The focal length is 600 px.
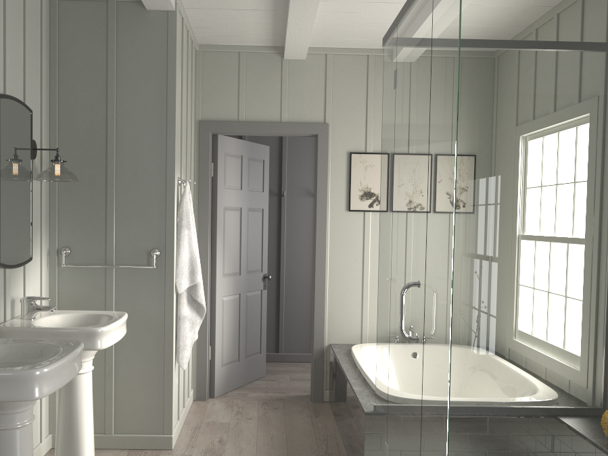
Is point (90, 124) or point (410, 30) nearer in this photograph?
point (410, 30)

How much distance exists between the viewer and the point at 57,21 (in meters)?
3.56

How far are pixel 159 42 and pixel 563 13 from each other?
245 centimetres

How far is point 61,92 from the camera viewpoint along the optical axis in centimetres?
358

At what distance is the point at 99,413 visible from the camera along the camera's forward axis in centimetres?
361

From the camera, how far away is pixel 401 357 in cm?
250

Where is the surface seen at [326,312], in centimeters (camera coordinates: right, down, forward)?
(18, 67, 472)

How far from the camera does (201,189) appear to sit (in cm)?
462

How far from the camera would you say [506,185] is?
6.08 ft

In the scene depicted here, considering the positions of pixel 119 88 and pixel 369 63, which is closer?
pixel 119 88

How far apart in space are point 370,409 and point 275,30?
8.80 ft

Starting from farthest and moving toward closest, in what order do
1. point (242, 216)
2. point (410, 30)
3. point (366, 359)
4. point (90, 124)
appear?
point (242, 216), point (366, 359), point (90, 124), point (410, 30)

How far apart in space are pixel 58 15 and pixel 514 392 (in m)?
3.26

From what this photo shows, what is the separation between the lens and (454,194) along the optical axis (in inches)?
72.9

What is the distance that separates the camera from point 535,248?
1.86 metres

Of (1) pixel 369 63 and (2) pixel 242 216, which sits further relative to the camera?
(2) pixel 242 216

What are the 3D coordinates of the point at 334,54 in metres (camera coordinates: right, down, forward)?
(0.24, -1.35, 4.70)

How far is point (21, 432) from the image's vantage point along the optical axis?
7.32 feet

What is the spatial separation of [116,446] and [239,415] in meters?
0.99

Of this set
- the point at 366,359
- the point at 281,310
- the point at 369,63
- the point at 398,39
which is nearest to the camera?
the point at 398,39

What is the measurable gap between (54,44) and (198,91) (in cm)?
127

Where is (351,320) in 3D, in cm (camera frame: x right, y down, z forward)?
(37, 73, 474)

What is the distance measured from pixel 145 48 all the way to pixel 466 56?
7.71 ft
